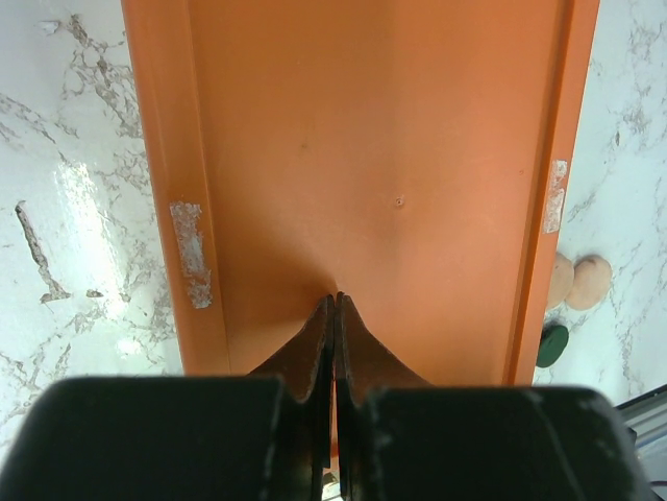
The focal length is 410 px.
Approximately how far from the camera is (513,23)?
0.487ft

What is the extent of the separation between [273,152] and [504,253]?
0.111 meters

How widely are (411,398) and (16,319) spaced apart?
293mm

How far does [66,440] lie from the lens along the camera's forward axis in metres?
0.031

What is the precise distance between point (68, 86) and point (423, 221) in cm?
20.3

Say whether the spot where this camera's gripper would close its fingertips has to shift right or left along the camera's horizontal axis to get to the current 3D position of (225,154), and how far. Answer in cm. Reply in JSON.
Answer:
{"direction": "left", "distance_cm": 3.3}

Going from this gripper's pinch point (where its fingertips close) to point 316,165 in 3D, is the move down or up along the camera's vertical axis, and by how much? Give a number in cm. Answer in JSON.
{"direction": "up", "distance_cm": 4.8}

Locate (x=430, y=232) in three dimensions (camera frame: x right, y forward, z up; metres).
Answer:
(0.036, 0.164, 0.008)

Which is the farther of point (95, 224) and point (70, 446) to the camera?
point (95, 224)

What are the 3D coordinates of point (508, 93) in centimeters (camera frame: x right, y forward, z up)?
(6.5, 15.7, 6.1)

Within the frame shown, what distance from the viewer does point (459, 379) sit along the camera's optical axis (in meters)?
0.196

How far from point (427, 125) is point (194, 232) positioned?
3.54 inches

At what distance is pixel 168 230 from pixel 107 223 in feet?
0.508

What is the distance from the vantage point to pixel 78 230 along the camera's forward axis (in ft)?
0.793

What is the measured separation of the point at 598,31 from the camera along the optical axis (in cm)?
33.8

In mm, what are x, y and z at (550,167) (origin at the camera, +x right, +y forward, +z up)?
(88, 169, 35)

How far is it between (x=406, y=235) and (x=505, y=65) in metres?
0.074

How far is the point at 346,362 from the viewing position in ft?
0.289

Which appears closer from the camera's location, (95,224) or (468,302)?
(468,302)

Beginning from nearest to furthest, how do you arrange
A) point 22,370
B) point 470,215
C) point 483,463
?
point 483,463 → point 470,215 → point 22,370

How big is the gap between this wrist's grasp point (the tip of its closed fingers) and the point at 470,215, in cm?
6.8

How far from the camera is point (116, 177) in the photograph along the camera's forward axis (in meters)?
0.241

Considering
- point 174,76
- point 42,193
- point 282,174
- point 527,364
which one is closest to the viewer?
point 174,76

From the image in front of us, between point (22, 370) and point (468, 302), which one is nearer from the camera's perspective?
point (468, 302)

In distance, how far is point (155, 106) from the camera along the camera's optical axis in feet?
0.363

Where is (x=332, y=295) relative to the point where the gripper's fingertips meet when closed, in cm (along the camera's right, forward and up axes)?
(-0.1, 0.5, 0.2)

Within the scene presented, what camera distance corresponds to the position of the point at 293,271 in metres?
0.145
